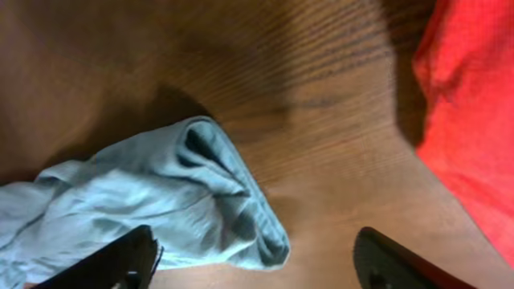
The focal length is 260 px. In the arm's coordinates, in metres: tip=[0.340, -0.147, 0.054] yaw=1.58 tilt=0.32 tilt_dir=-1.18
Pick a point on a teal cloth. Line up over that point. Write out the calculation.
Teal cloth: at (169, 181)
Going straight down, the gripper lands at: (289, 148)
Gap right in the picture ~ -0.062 m
Gap up in the picture ~ -0.015 m
Picture right, in the arm's axes = (cos(yaw), sin(yaw)) = (cos(1.58), sin(1.58)) = (-0.009, 1.000)
Picture up, in the arm's axes = (-sin(yaw), cos(yaw)) = (-1.000, -0.009)
Move = gap right * picture right + gap up * picture up = -0.062 * (-0.009, 1.000) + (-0.015) * (-1.000, -0.009) = (0.016, -0.062) m
Target = tip + move = (0.340, -0.147) + (0.016, -0.062) = (0.356, -0.209) m
Length of the move = sqrt(0.016**2 + (-0.062)**2) = 0.064 m
Lined up already (within 0.02 m)? 0.064 >= 0.02, so no
